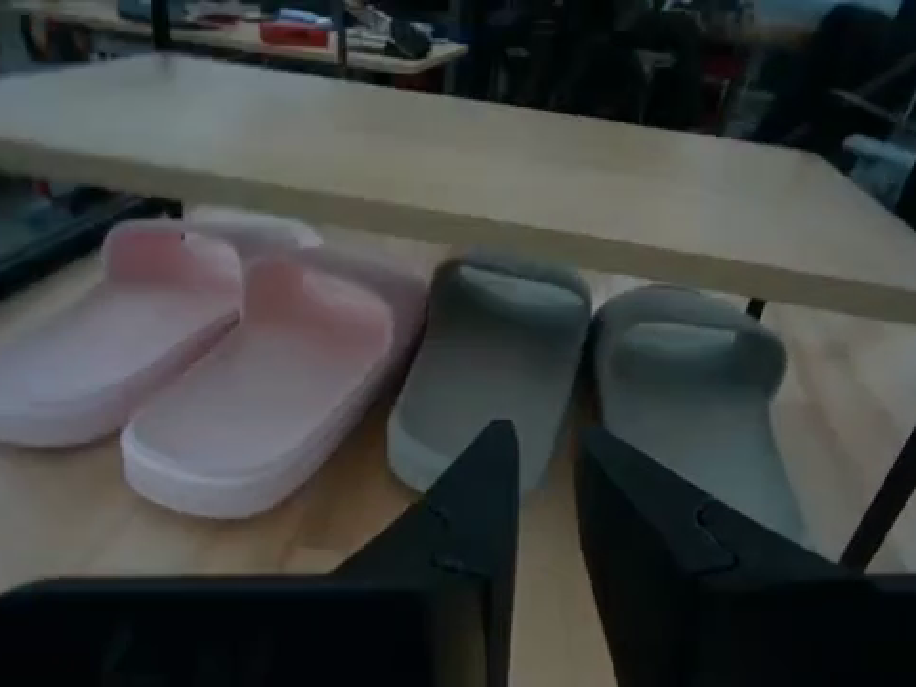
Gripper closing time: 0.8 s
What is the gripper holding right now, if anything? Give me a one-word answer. Nothing
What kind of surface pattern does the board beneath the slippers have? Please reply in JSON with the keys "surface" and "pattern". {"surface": "board beneath the slippers", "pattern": "wood grain"}
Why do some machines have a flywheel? A flywheel stores rotational energy and helps keep the machine's speed steady.
Please report the distance between the lens and the pink slides at <197, 348>. Report lengths in cm. Answer in JSON. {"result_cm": 33.4}
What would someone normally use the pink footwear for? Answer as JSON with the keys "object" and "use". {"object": "pink slides", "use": "wearing on the feet"}
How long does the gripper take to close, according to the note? 0.8 seconds
